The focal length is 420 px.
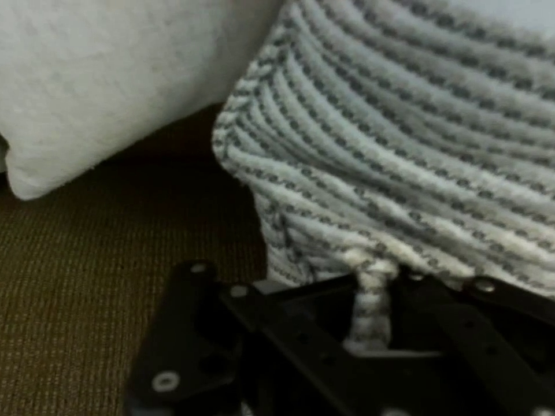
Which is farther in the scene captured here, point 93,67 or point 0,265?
point 0,265

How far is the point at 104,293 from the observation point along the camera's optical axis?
25.6cm

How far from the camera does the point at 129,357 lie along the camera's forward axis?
23.7 centimetres

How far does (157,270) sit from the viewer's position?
0.269 meters

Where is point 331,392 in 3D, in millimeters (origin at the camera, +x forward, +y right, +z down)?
(81, 10, 35)

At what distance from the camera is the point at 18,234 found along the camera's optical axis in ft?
0.898

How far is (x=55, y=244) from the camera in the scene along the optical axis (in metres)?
0.272

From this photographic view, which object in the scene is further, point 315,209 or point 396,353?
point 315,209

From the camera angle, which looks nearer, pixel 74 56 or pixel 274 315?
pixel 274 315

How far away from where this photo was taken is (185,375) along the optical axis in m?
0.087

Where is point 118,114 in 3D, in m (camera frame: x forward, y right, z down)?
(0.174, -0.065, -0.038)

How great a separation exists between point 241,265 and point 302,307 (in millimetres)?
167

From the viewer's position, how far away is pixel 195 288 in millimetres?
122

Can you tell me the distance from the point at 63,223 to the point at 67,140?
0.379 feet

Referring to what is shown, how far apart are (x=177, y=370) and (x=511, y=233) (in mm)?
87

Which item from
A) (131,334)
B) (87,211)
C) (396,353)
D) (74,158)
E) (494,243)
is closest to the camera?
(396,353)

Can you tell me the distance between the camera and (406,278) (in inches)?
4.97

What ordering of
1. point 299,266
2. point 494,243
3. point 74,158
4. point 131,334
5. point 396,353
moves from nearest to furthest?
point 396,353 → point 494,243 → point 299,266 → point 74,158 → point 131,334

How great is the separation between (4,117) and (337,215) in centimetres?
15.1

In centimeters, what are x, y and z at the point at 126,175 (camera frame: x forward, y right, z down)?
(32.0, -11.3, -2.4)

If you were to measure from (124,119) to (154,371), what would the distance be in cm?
12.1

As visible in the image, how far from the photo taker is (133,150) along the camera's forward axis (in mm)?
335
